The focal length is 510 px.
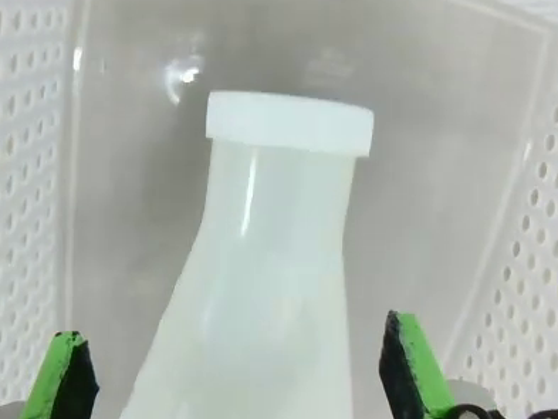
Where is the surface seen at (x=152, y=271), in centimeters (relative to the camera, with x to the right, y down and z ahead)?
(-5.2, 2.6, 20.8)

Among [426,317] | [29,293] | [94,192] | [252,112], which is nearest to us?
[252,112]

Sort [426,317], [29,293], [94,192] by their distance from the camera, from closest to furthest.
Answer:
1. [29,293]
2. [94,192]
3. [426,317]

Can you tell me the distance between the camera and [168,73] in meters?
0.179

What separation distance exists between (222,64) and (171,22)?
24 millimetres

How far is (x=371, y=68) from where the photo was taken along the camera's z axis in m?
0.187

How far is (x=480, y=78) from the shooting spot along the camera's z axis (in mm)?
193

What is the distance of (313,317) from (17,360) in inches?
4.26

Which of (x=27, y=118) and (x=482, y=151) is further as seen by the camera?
(x=482, y=151)

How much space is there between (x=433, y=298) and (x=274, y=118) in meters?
0.133

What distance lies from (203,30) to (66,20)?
0.049m

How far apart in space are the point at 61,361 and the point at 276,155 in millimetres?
78

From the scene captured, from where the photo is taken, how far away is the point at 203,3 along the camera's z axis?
0.172 meters

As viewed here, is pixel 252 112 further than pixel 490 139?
No

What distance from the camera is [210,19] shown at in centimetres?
17.4

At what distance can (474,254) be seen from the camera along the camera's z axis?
0.222m

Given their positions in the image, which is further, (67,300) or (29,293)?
(67,300)

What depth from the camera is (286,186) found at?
0.477ft

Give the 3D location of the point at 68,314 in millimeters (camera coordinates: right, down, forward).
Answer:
(-92, 46, 210)

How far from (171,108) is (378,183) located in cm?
8.6

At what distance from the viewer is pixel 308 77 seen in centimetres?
18.6

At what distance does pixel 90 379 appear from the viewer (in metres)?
0.128

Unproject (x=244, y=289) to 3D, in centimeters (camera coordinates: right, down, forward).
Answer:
(-1.0, 2.3, 15.0)
